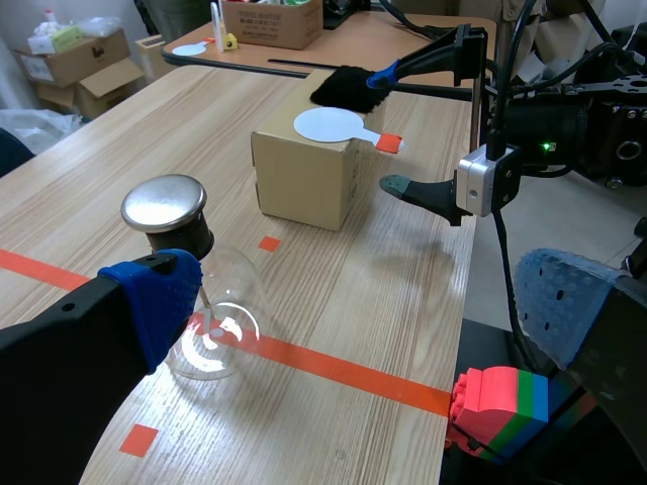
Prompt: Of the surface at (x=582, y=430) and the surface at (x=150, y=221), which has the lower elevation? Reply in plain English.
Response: The surface at (x=582, y=430) is lower.

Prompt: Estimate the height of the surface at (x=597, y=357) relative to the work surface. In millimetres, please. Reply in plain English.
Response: It's 228 mm up.

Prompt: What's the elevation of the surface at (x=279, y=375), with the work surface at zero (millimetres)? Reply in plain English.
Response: Its height is 0 mm.

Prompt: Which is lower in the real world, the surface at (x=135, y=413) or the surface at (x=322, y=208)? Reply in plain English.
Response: It's the surface at (x=135, y=413).

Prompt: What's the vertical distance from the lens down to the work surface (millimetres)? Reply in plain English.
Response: It's 300 mm up.

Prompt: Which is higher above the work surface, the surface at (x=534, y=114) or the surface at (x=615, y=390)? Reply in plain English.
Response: It's the surface at (x=615, y=390).

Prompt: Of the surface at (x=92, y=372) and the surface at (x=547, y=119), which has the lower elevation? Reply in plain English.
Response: The surface at (x=547, y=119) is lower.

